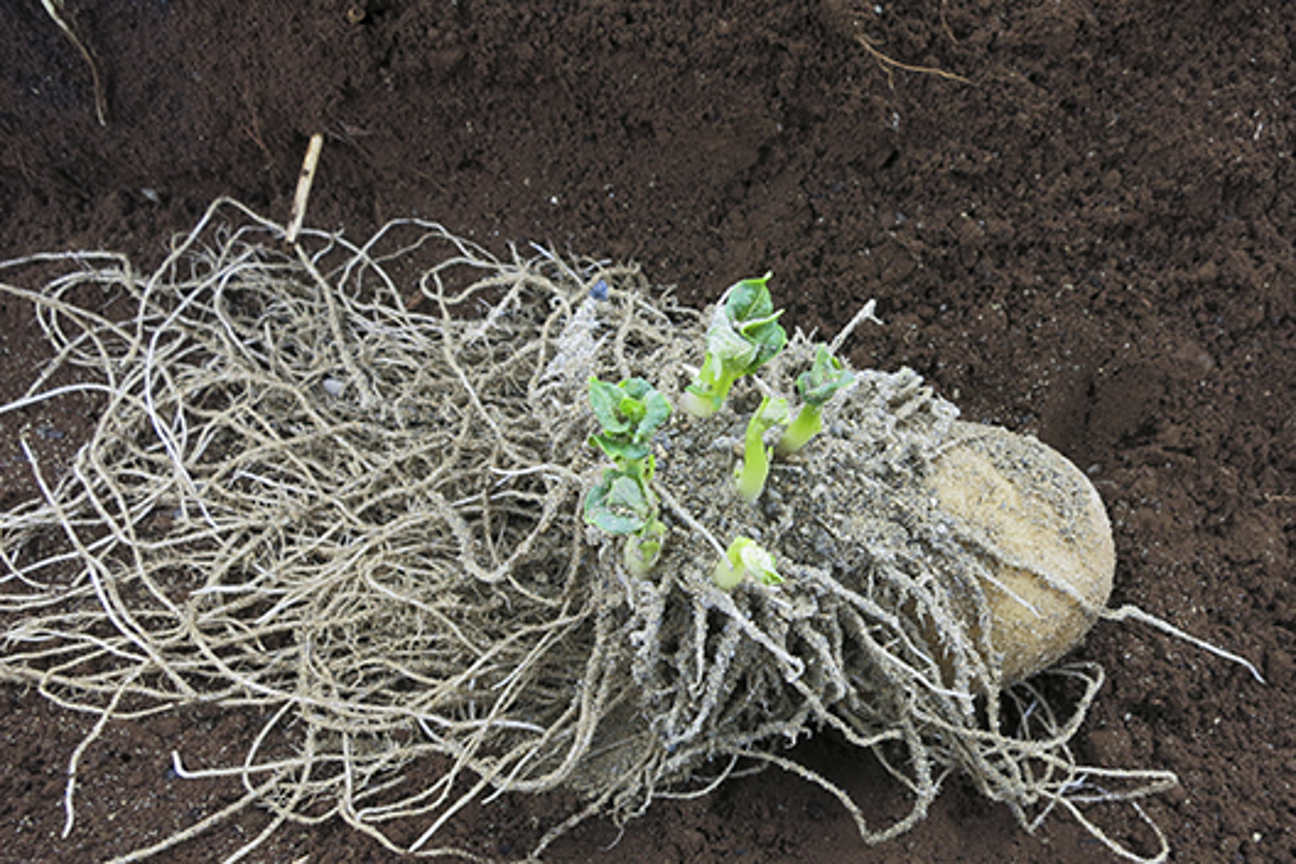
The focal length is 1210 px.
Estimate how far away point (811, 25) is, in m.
0.34
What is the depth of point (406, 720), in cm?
29.5
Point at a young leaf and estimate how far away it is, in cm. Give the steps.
Pixel: (735, 344)
Opposite edges: (698, 413), (769, 278)
Span in pixels = √((769 - 698)² + (413 - 278)²) = 153 px
Real span ≈ 3.1 cm
Depth = focal length × real span / span in pixels = 1210 × 3.1 / 153 = 24.5 cm
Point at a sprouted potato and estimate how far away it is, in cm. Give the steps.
Pixel: (1027, 546)
Opposite edges: (997, 428), (1056, 659)
Span in pixels = √((1056 - 997)² + (659 - 428)²) = 238 px
Real span ≈ 5.8 cm
Depth = focal length × real span / span in pixels = 1210 × 5.8 / 238 = 29.5 cm
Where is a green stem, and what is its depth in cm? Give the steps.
Pixel: (759, 450)
Opposite edges: (744, 499), (771, 398)
Span in pixels = √((771 - 744)² + (499 - 398)²) = 105 px
Real span ≈ 2.2 cm
Depth = focal length × real span / span in pixels = 1210 × 2.2 / 105 = 25.4 cm
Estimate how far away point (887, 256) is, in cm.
36.1
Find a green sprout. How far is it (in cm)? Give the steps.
Pixel: (629, 470)
Opposite edges: (624, 381), (636, 575)
Span in pixels = √((636 - 624)² + (575 - 381)²) = 194 px
Real span ≈ 3.9 cm
Depth = focal length × real span / span in pixels = 1210 × 3.9 / 194 = 24.3 cm
